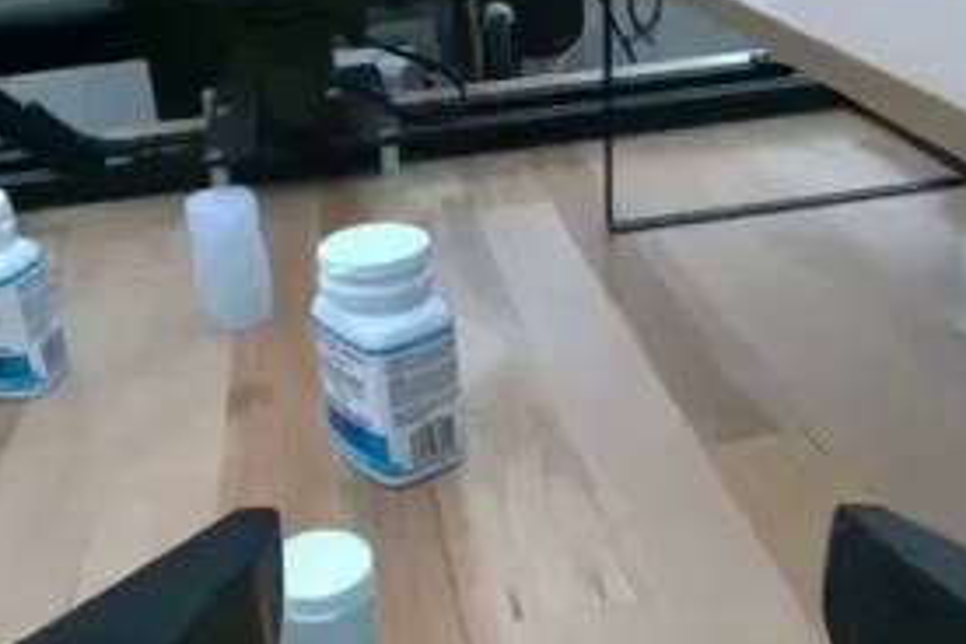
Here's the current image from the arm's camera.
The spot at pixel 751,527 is 0.0 centimetres above the table.
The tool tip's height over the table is 16.3 centimetres.
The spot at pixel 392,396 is 3.6 centimetres above the table.
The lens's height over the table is 23.2 centimetres.
